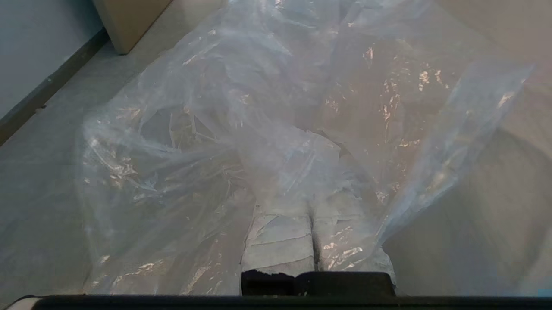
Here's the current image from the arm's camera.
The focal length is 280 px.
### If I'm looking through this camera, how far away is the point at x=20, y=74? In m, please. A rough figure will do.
approximately 1.14 m

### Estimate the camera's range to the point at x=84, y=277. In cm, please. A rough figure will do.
approximately 72 cm

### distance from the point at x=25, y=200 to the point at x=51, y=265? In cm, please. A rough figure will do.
approximately 29 cm

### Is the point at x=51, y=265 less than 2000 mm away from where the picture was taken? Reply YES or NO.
YES

